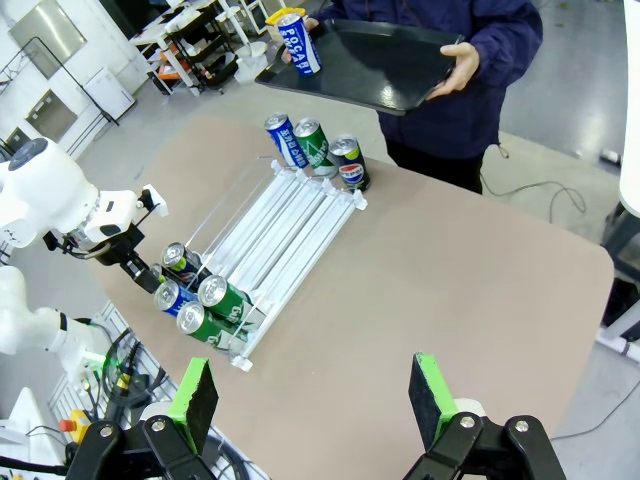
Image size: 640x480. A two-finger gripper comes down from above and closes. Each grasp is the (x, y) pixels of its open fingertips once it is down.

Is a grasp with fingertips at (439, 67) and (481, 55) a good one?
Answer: Yes

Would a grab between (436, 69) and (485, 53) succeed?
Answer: Yes

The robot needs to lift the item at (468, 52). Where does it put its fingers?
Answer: [[440, 68], [479, 52]]

